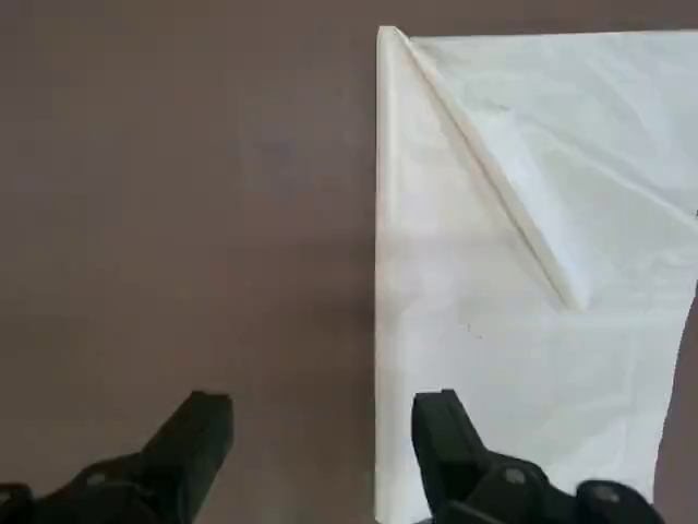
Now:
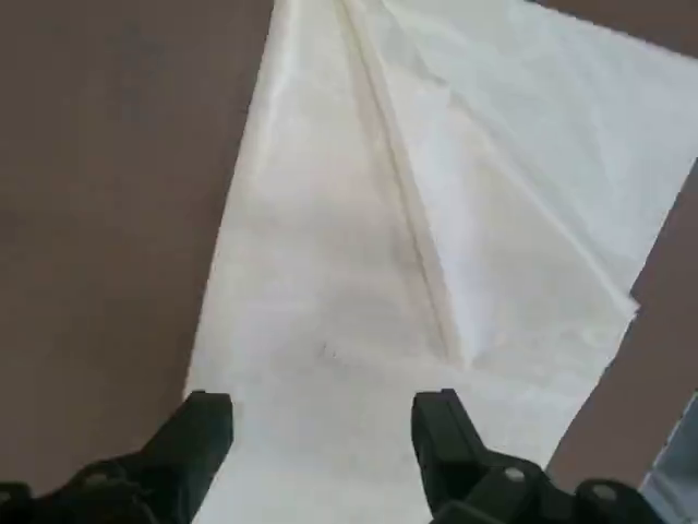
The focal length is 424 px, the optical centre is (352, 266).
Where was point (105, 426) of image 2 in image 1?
[319, 430]
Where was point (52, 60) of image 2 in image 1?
[236, 177]
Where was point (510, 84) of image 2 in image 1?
[558, 94]
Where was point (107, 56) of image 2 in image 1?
[271, 163]
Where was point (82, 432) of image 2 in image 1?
[304, 439]
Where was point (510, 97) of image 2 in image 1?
[561, 103]
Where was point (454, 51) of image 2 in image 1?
[511, 85]
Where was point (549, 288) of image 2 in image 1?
[630, 232]
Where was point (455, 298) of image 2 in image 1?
[559, 260]
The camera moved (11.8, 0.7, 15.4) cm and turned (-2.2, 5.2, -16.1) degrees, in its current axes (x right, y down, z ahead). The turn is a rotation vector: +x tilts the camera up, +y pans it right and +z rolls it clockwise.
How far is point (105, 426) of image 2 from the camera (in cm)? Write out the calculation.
Match in image 1: (319, 430)
Lens distortion: small
With the camera's turn undone = (319, 430) rotated by (2.2, -5.2, 16.1) degrees = (239, 393)
Shift in x = 239 − 105 = 134 px
Pixels from centre = 239 − 352 = -113 px
Depth = (focal length × move right − pixels from centre × move ahead) ÷ shift = (424 × 11.8 − (-113) × 15.4) ÷ 134 = (5003.2 − (-1740.2)) ÷ 134 = 6743.4 ÷ 134 = 50.3 cm
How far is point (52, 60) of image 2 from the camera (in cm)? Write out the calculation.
Match in image 1: (236, 177)
Lens distortion: small
With the camera's turn undone = (236, 177) rotated by (2.2, -5.2, 16.1) degrees = (226, 122)
Shift in x = 226 − 52 = 174 px
Pixels from centre = 226 − 352 = -126 px
Depth = (focal length × move right − pixels from centre × move ahead) ÷ shift = (424 × 11.8 − (-126) × 15.4) ÷ 174 = (5003.2 − (-1940.4)) ÷ 174 = 6943.6 ÷ 174 = 39.9 cm
